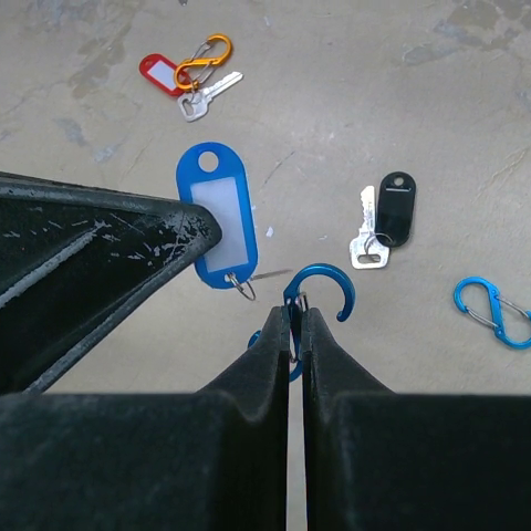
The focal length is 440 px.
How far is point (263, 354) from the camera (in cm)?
10.1
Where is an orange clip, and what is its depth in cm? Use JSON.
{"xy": [198, 61], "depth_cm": 32.0}
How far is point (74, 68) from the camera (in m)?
0.359
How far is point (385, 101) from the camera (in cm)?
28.4
